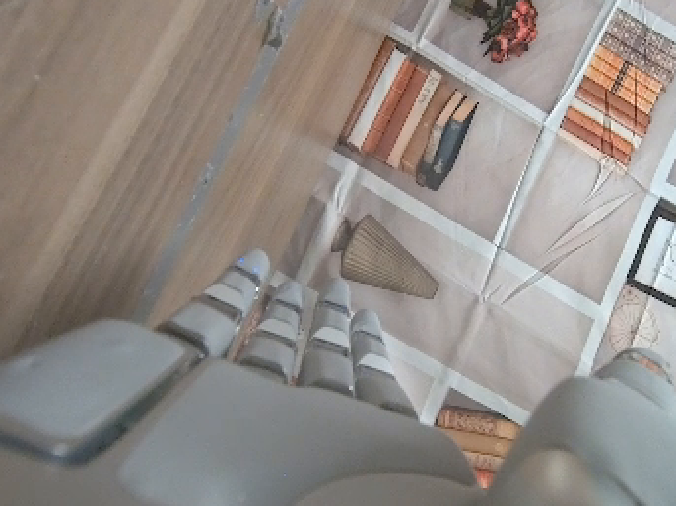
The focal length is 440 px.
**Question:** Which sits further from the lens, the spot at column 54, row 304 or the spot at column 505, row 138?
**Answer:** the spot at column 505, row 138

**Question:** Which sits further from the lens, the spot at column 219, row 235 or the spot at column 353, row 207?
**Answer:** the spot at column 353, row 207

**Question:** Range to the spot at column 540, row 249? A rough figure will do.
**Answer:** 51 centimeters

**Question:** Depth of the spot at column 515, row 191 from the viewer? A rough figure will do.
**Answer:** 52 centimeters

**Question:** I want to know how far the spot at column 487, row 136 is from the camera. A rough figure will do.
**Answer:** 53 centimeters

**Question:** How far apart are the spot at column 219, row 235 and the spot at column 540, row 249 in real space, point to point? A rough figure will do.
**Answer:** 39 centimeters

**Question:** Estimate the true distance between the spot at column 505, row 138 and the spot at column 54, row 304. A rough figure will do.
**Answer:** 50 centimeters

